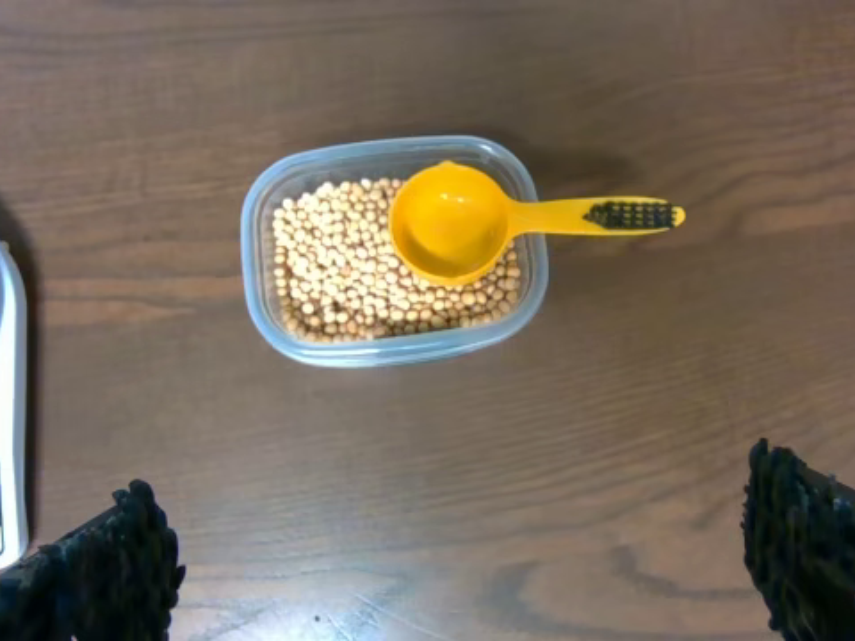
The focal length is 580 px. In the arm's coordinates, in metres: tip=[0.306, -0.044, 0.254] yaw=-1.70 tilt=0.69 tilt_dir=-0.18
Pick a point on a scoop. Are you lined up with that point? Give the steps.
Scoop: pixel (447, 225)
Spot straight below the gripper: (419, 487)
Offset right in the picture: about 0.012 m
Offset up in the picture: about 0.142 m
Picture right, in the arm's axes = (cos(yaw), sin(yaw)) = (cos(-1.70), sin(-1.70)) = (-0.129, -0.992)
Picture up, in the arm's axes = (-sin(yaw), cos(yaw)) = (0.992, -0.129)
Move = offset right * picture right + offset up * picture up = 0.012 * (-0.129, -0.992) + 0.142 * (0.992, -0.129) = (0.139, -0.030) m
Goal = tip + move = (0.306, -0.044) + (0.139, -0.030) = (0.445, -0.074) m
Distance to move = sqrt(0.139^2 + (-0.030)^2) = 0.142 m
Lined up (within 0.02 m)? 0.142 >= 0.02, so no
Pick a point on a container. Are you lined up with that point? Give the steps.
Container: pixel (253, 250)
Spot straight below the gripper: (419, 487)
Offset right in the picture: about -0.090 m
Offset up in the picture: about 0.121 m
Picture right, in the arm's axes = (cos(yaw), sin(yaw)) = (cos(-1.70), sin(-1.70)) = (-0.129, -0.992)
Picture up, in the arm's axes = (-sin(yaw), cos(yaw)) = (0.992, -0.129)
Move = offset right * picture right + offset up * picture up = -0.090 * (-0.129, -0.992) + 0.121 * (0.992, -0.129) = (0.132, 0.074) m
Goal = tip + move = (0.306, -0.044) + (0.132, 0.074) = (0.438, 0.030) m
Distance to move = sqrt(0.132^2 + 0.074^2) = 0.151 m
Lined up (within 0.02 m)? 0.151 >= 0.02, so no
